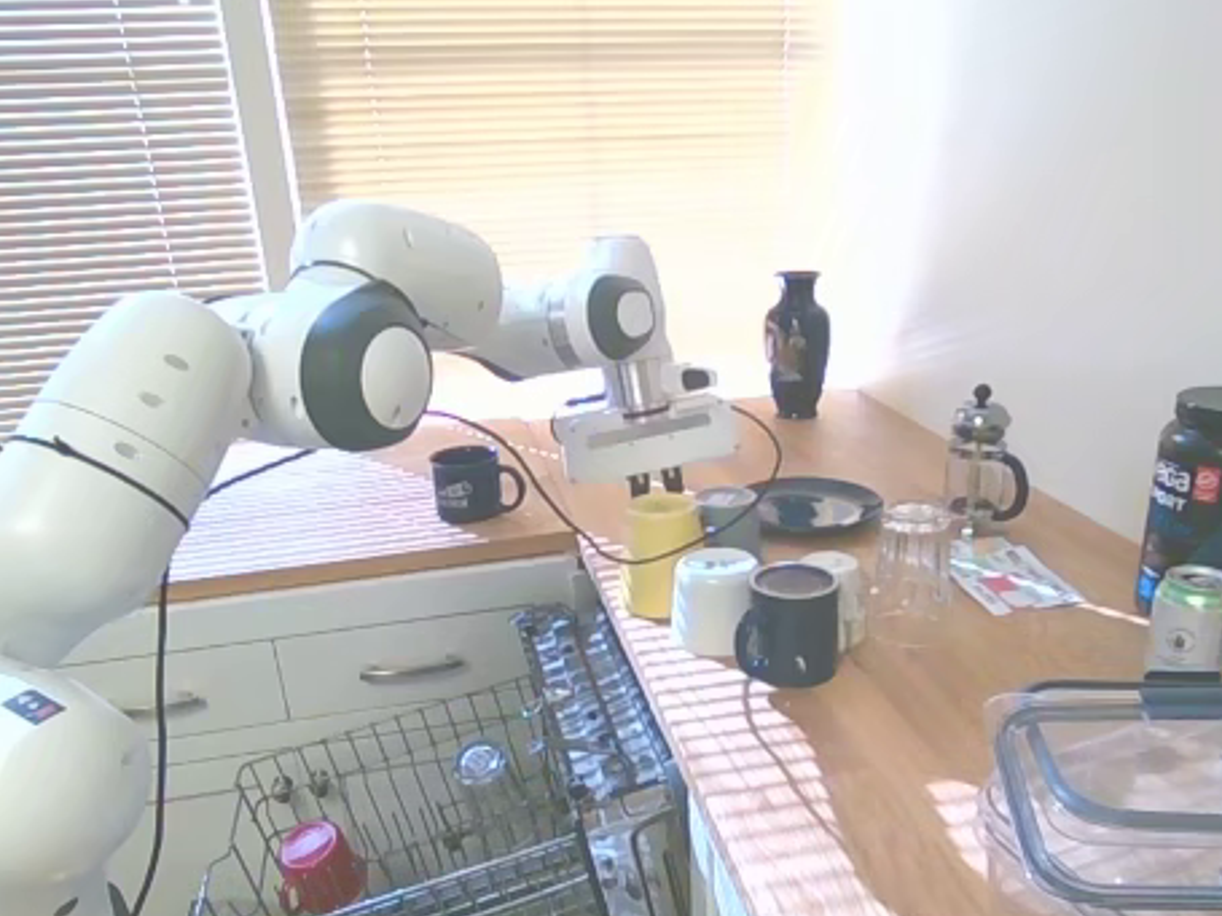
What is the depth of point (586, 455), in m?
1.166
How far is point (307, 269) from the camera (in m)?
0.762
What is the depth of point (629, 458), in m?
1.171
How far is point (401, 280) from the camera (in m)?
0.774
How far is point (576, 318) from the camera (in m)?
1.027
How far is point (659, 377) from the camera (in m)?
1.129
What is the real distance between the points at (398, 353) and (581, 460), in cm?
48.2
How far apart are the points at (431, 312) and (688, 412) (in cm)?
41.9
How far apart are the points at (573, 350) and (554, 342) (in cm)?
2.1
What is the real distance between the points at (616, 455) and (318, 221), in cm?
47.7
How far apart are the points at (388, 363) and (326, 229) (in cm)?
14.1
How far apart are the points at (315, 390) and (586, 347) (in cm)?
40.6
